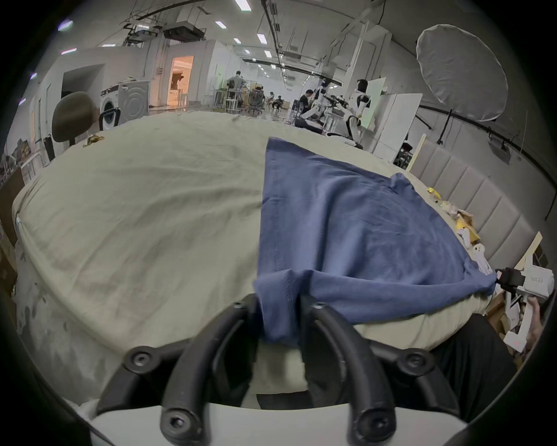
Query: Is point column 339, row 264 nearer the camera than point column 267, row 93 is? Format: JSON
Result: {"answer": true}
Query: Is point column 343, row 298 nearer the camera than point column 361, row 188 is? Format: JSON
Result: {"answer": true}
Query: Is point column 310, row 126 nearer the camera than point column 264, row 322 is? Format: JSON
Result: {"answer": false}
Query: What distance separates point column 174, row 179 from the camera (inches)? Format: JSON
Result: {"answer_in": 8.0}
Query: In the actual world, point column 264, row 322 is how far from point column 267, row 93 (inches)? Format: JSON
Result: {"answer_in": 273.9}
